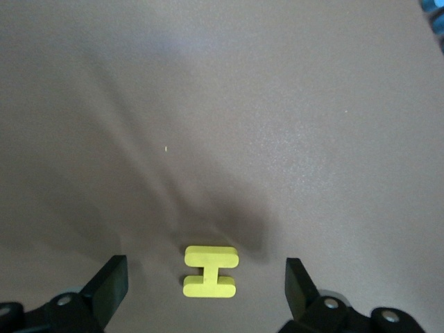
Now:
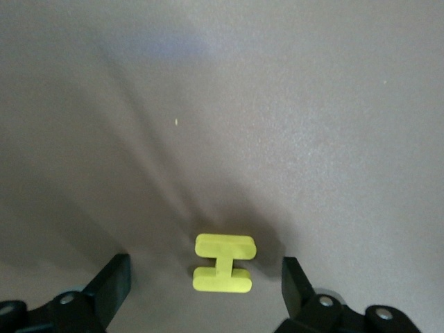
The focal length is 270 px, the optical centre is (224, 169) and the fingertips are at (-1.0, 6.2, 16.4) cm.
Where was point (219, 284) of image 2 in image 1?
[206, 291]
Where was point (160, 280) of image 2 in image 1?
[154, 280]
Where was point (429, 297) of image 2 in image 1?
[394, 298]
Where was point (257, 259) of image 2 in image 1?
[240, 266]
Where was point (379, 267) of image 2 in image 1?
[349, 271]
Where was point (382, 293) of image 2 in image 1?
[354, 295]
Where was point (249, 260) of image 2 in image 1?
[233, 268]
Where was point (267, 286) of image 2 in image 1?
[250, 291]
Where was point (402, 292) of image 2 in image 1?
[370, 293]
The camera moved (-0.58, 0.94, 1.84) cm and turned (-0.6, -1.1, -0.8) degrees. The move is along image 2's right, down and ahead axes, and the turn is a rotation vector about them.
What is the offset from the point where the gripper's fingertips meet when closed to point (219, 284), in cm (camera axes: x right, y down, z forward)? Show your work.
Match in image 1: (206, 291)
Lens distortion: small
Corrected for the turn = (206, 291) rotated by (0.6, 1.1, 0.8) degrees = (210, 287)
Parallax in x = 210 - 219 = -9 px, too small to triangulate
Depth ~ 14.0 cm
Right of the camera = (x - centre x) * depth / focal length = (219 - 224) * 14.0 / 270 = -0.3 cm
Down from the camera = (y - centre y) * depth / focal length = (284 - 169) * 14.0 / 270 = 6.0 cm
Offset = (right, down, depth) - fingertips = (-0.3, 6.0, 14.0) - (-1.0, 6.2, 16.4) = (0.7, -0.2, -2.4) cm
Would the fingertips close on that exact spot? yes
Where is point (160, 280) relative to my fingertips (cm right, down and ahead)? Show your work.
Match in image 1: (154, 280)
Lens distortion: small
Corrected for the turn = (154, 280) rotated by (0.6, 1.1, 0.8) degrees = (158, 275)
Parallax in y = 275 - 280 = -5 px, too small to triangulate
Depth ~ 14.7 cm
Right of the camera = (x - centre x) * depth / focal length = (160 - 224) * 14.7 / 270 = -3.5 cm
Down from the camera = (y - centre y) * depth / focal length = (280 - 169) * 14.7 / 270 = 6.0 cm
Offset = (right, down, depth) - fingertips = (-3.5, 6.0, 14.7) - (-1.0, 6.2, 16.4) = (-2.5, -0.2, -1.7) cm
Would the fingertips close on that exact spot? maybe
